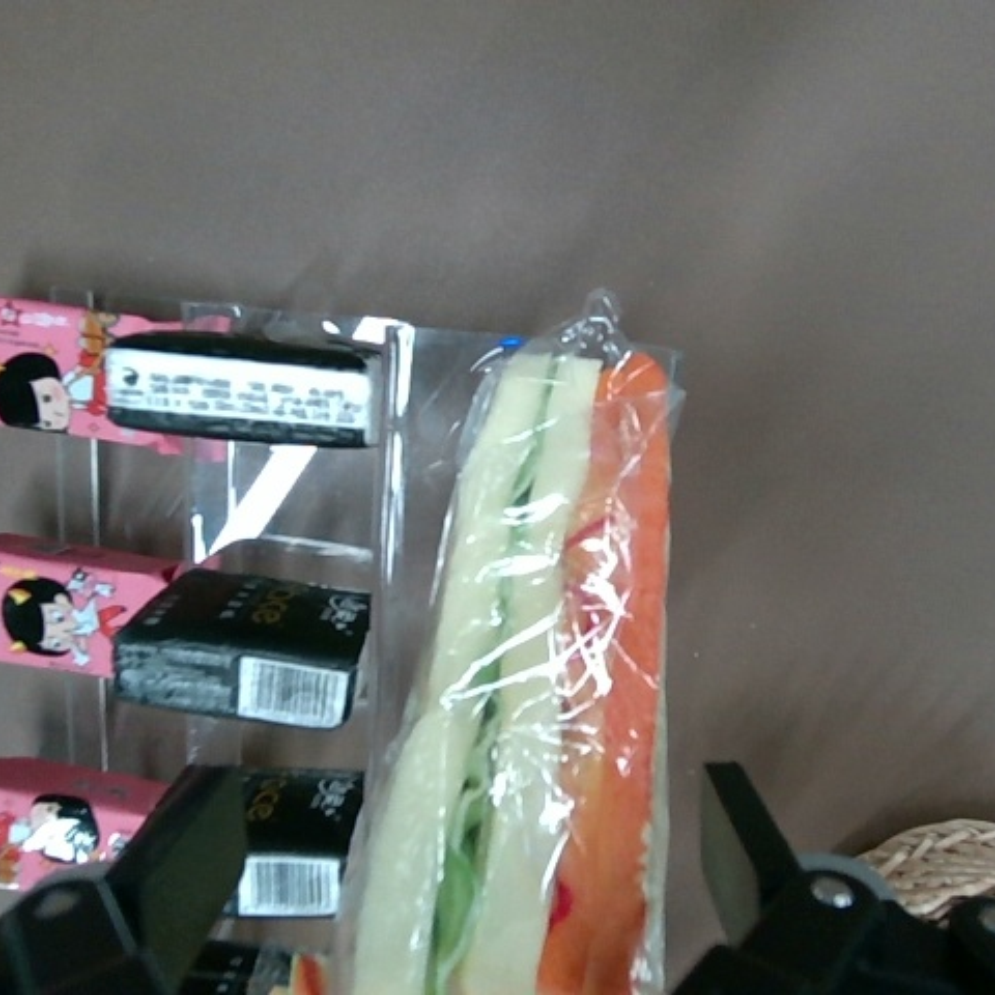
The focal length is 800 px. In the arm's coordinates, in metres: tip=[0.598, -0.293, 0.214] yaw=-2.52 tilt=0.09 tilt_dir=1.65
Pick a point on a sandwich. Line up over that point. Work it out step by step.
Sandwich: at (533, 705)
Where the gripper would land: (479, 772)
Offset right in the image ≈ 0.011 m
Offset up in the image ≈ 0.013 m
Image right, in the arm's axes = (cos(yaw), sin(yaw)) = (cos(-2.52), sin(-2.52)) = (-0.813, -0.582)
Image up, in the arm's axes = (-sin(yaw), cos(yaw)) = (0.582, -0.813)
Move = offset right * image right + offset up * image up = 0.011 * (-0.813, -0.582) + 0.013 * (0.582, -0.813) = (-0.001, -0.017) m
New position = tip + move = (0.598, -0.293) + (-0.001, -0.017) = (0.597, -0.310) m
Length of the move = sqrt((-0.001)^2 + (-0.017)^2) = 0.017 m
Already lined up (within 0.02 m)? 0.017 < 0.02, so yes
